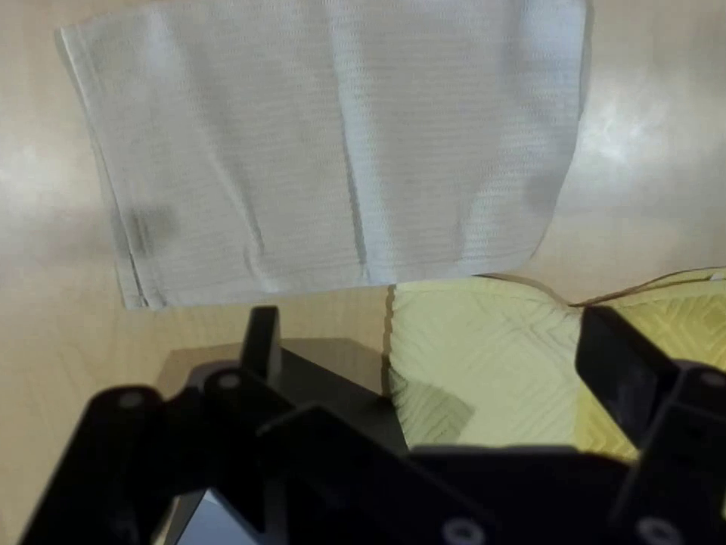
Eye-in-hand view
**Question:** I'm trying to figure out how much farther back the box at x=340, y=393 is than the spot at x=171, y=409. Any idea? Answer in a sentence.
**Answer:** Measured from the camera, the box at x=340, y=393 sits behind the spot at x=171, y=409 by 31.3 centimeters.

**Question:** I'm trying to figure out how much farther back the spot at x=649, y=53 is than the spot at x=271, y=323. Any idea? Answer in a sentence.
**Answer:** Measured from the camera, the spot at x=649, y=53 sits behind the spot at x=271, y=323 by 28.0 centimeters.

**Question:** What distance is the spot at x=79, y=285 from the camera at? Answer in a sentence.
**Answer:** From the viewpoint of this photo, the spot at x=79, y=285 is 41.8 centimeters away.

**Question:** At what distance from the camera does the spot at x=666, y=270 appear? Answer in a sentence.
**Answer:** The estimated depth of the spot at x=666, y=270 from the camera is 46.6 centimeters.

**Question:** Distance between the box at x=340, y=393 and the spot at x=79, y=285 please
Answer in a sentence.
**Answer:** Measured in 3D, the distance from the box at x=340, y=393 to the spot at x=79, y=285 is 21.9 centimeters.

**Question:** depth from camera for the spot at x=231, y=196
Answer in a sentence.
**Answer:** From the viewpoint of this photo, the spot at x=231, y=196 is 40.8 centimeters away.

